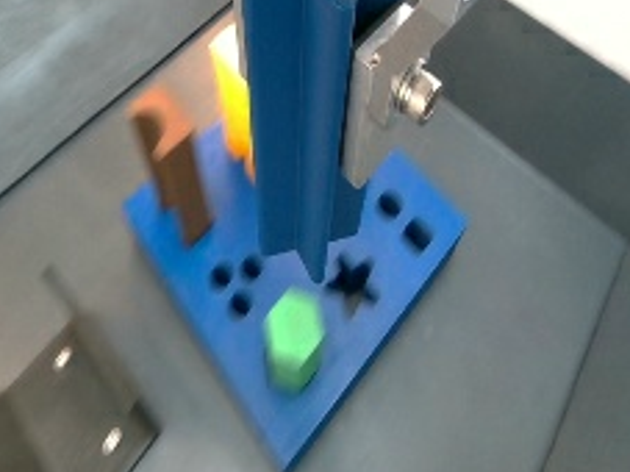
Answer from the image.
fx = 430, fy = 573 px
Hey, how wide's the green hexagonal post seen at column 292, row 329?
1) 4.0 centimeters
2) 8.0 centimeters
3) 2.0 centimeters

1) 4.0 centimeters

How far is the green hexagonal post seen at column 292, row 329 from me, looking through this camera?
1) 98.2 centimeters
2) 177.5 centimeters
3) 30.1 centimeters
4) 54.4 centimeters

3) 30.1 centimeters

